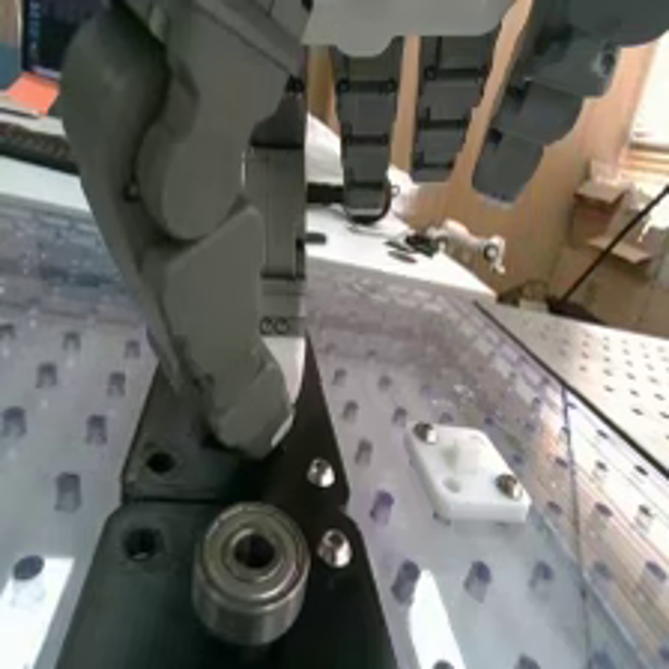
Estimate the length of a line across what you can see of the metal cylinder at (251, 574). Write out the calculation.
Actual span ≈ 2.2 cm
Edge pixels: (196, 565), (305, 583)
Span in the image = √((305 - 196)² + (583 - 565)²) = 110 px
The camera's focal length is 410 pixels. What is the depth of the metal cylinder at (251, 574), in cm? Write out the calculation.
Depth = focal length · actual span / span in the image = 410 · 2.2 / 110 = 8.2 cm
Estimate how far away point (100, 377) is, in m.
0.17
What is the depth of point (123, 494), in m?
0.11
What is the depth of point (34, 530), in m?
0.11
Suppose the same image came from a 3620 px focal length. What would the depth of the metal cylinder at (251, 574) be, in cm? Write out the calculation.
Depth = focal length · actual span / span in the image = 3620 · 2.2 / 110 = 72.4 cm
